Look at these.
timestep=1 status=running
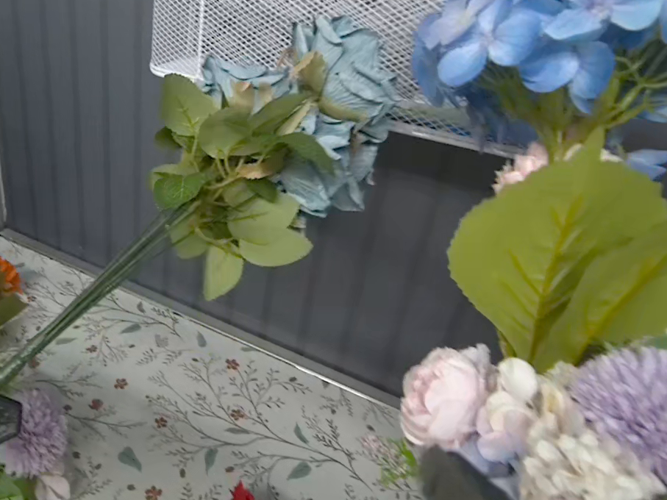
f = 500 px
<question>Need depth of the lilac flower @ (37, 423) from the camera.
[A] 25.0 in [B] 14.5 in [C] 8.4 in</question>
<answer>B</answer>
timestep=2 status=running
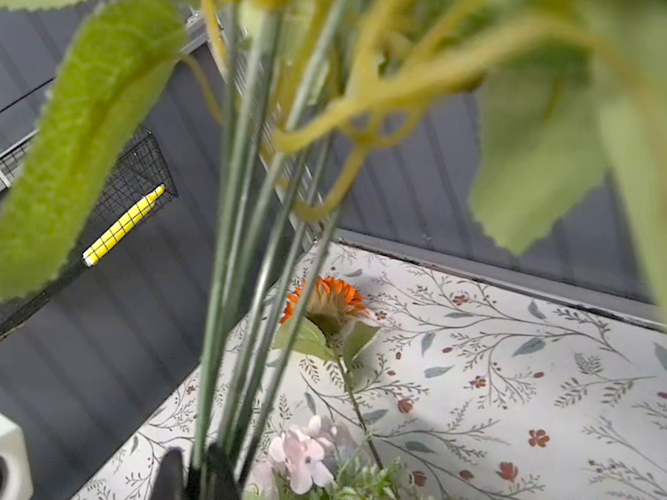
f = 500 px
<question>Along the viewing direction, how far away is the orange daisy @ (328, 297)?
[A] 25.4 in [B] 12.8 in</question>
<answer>A</answer>
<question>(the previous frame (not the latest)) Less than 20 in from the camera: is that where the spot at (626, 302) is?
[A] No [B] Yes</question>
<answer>B</answer>
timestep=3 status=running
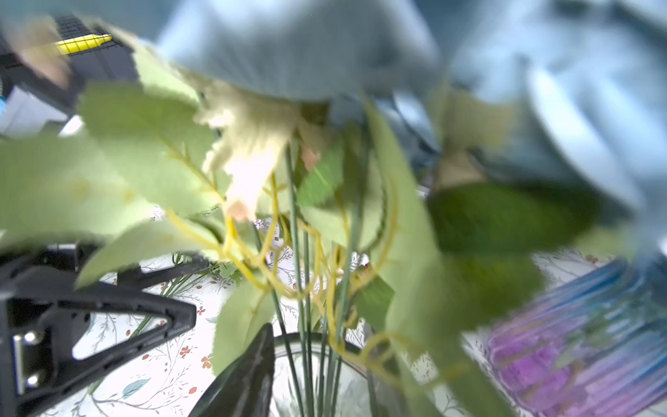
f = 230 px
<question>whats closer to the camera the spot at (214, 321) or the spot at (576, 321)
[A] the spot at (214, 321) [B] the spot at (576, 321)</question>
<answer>B</answer>
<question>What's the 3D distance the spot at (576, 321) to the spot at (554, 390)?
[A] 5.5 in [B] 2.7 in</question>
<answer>B</answer>
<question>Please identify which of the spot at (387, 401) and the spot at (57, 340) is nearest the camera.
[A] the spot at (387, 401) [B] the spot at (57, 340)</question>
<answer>A</answer>
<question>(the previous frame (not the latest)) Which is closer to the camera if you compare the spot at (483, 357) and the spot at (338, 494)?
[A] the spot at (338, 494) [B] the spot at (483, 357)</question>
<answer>A</answer>
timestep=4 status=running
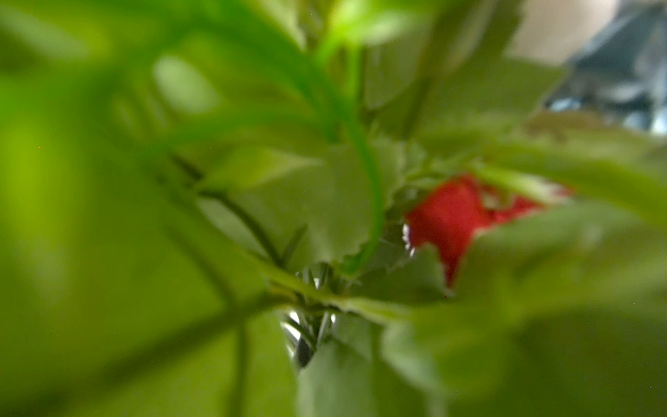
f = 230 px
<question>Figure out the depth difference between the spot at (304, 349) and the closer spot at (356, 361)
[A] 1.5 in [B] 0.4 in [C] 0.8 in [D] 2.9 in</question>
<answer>A</answer>
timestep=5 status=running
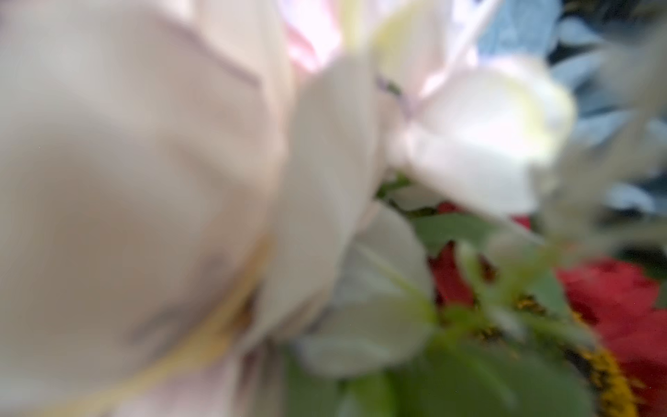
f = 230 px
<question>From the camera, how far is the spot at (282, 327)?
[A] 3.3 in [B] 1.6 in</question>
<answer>A</answer>
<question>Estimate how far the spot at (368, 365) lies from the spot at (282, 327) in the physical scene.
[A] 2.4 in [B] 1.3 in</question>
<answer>B</answer>
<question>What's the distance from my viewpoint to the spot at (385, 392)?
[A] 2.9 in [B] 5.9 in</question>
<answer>A</answer>
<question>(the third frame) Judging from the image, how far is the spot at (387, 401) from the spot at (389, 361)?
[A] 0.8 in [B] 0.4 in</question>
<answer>B</answer>
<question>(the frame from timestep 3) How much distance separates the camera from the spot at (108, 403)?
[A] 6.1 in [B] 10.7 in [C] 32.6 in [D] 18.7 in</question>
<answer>B</answer>
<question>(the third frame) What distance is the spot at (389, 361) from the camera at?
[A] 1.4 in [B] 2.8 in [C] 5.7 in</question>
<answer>B</answer>
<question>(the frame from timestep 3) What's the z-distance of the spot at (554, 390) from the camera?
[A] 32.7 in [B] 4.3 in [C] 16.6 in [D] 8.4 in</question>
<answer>D</answer>
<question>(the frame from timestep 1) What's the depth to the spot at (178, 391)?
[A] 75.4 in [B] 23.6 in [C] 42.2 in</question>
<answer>B</answer>
